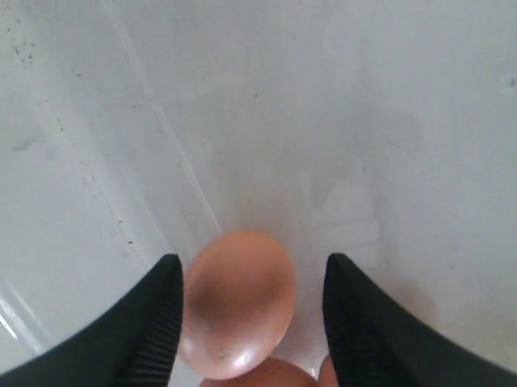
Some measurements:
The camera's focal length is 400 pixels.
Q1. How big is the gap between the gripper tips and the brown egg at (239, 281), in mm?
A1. The gap is 7 millimetres.

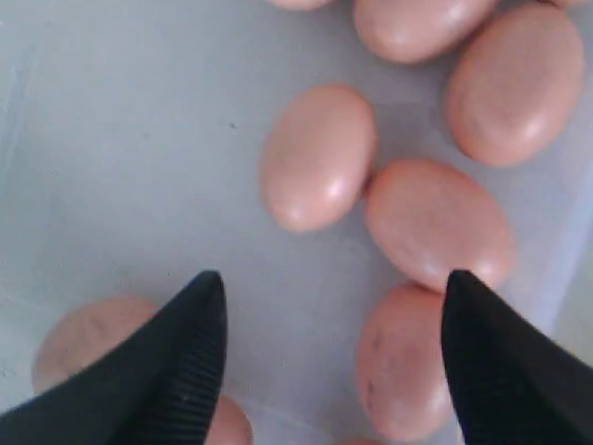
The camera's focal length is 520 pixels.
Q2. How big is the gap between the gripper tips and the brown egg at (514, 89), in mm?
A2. The gap is 98 millimetres.

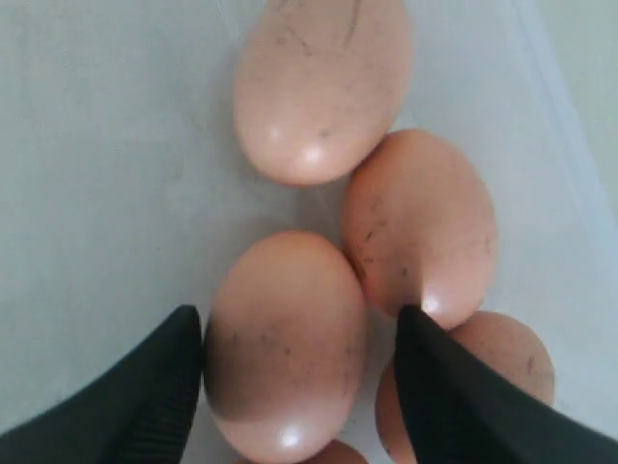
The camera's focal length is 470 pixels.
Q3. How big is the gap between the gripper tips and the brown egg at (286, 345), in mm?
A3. The gap is 19 millimetres.

